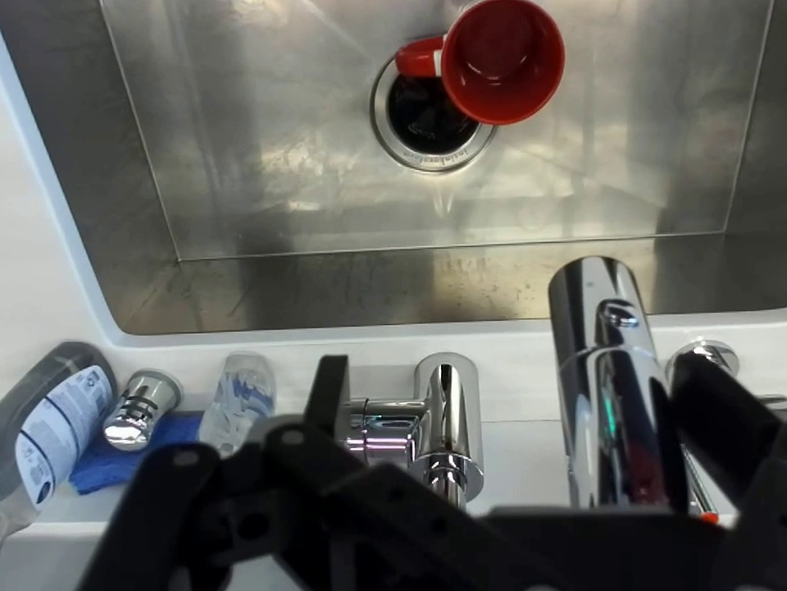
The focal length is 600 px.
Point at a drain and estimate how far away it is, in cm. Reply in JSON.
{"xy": [431, 138], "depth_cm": 57.6}
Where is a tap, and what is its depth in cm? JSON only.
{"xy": [620, 437], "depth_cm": 13.7}
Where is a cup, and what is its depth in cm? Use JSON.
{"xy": [497, 56], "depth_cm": 51.1}
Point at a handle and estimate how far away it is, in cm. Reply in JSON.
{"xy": [416, 58], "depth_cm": 44.5}
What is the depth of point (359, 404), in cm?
44.7
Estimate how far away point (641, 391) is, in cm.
14.5
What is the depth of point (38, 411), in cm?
42.3
